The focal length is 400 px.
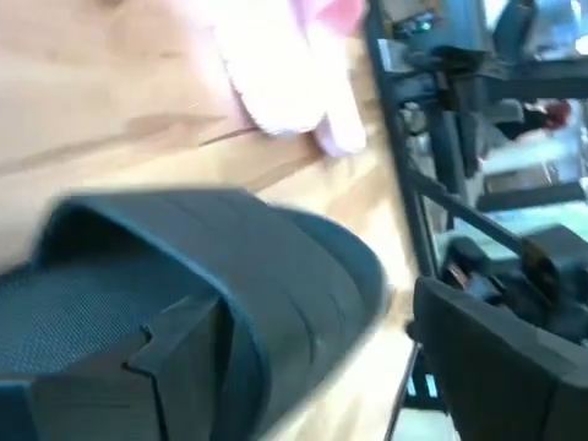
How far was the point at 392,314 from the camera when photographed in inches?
21.13

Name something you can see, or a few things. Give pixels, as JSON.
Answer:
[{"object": "strap", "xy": [250, 270]}]

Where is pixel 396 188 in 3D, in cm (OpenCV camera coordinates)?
(16.5, -5.2, 64.1)

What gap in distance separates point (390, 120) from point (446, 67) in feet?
0.35

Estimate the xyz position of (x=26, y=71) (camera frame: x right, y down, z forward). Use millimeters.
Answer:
(-118, -66, 172)

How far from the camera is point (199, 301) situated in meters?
0.09

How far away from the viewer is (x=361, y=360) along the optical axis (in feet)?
1.43

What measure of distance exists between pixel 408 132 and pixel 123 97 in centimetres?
49.4

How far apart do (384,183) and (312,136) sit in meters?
0.22

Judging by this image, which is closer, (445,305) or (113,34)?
(445,305)

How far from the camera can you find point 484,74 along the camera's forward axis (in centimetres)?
53.6

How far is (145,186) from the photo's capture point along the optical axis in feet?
0.72

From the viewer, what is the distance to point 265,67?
12.67 inches

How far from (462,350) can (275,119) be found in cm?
26.8

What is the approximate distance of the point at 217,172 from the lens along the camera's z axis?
27.0 cm

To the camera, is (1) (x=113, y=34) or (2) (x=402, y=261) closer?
(1) (x=113, y=34)

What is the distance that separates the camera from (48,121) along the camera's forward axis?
17.9cm

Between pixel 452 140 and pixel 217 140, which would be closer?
pixel 217 140
